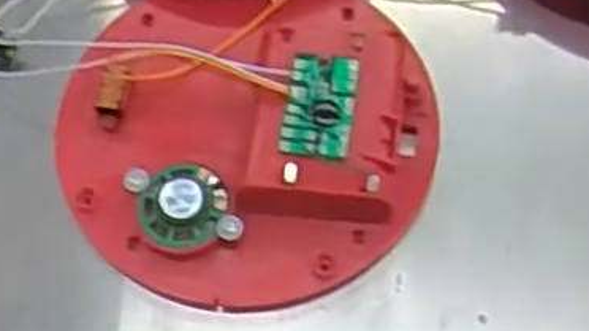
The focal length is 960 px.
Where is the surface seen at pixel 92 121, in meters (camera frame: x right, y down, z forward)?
(-0.067, -0.015, 0.317)

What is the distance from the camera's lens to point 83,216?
30.6 centimetres

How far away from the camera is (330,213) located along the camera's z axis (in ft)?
0.96

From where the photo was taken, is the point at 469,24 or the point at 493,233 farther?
the point at 469,24

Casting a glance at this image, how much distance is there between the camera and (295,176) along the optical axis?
0.29m

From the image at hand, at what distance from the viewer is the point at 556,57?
1.109 ft

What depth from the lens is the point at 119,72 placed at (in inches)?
12.54

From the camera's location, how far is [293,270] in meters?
0.30

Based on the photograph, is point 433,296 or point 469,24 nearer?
point 433,296

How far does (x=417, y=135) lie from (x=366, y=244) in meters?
0.04

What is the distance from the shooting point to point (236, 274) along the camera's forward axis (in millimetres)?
296

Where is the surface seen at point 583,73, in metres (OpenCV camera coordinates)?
(0.100, -0.032, 0.333)

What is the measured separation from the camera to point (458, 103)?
32.9cm

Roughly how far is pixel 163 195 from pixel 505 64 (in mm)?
129

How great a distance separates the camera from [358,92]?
0.30 meters

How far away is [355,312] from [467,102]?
3.37 inches

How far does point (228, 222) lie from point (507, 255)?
88 millimetres

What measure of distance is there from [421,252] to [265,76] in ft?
0.24

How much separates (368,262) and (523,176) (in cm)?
6.0

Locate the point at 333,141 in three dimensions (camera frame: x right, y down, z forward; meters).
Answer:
(0.012, -0.007, 0.295)
